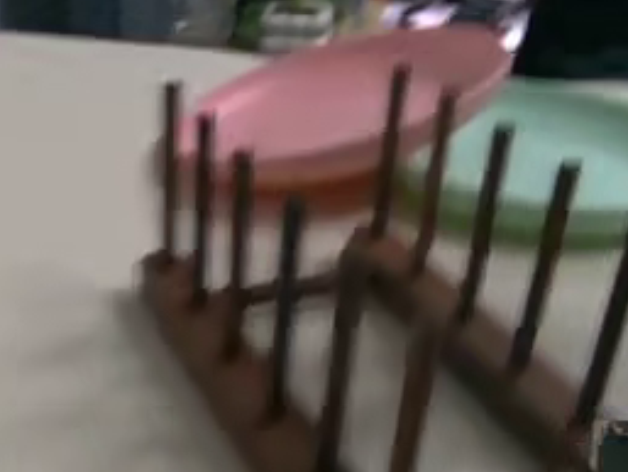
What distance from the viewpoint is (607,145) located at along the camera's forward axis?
2.017 feet

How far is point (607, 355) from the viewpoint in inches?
12.43

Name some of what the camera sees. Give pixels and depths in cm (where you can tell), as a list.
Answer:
- green plate (614, 162): 59.8 cm
- pink plate (333, 116)

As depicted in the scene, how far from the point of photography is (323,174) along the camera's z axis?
0.486 meters

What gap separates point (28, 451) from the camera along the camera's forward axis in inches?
12.05

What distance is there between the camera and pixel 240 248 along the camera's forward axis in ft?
1.132

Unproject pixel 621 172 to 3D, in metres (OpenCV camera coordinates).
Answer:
(0.172, -0.034, 0.585)

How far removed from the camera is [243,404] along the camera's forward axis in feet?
1.054

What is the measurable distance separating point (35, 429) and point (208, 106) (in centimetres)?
31.9

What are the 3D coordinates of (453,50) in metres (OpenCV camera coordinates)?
(0.079, -0.106, 0.599)

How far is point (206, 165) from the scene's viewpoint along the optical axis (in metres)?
0.384

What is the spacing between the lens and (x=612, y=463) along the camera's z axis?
0.102 meters
